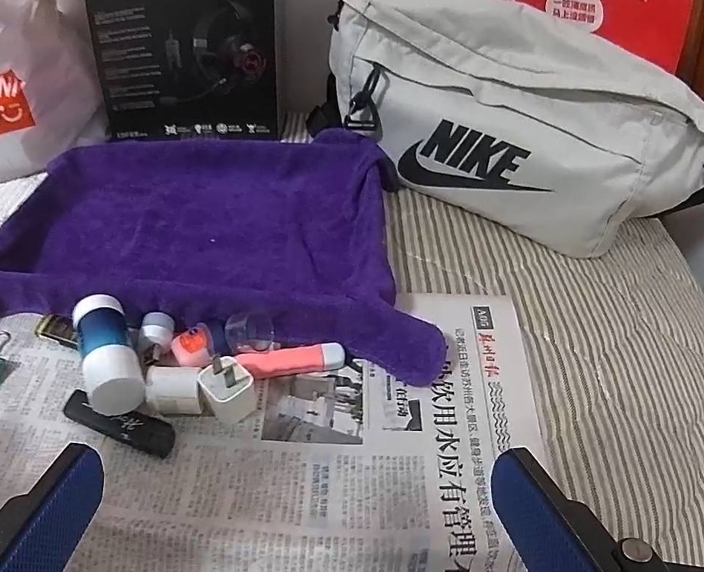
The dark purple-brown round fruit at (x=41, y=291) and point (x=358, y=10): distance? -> not in this picture
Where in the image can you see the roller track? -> no roller track in view
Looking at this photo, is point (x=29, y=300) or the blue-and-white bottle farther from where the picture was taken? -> point (x=29, y=300)
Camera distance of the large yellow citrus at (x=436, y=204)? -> no large yellow citrus in this image
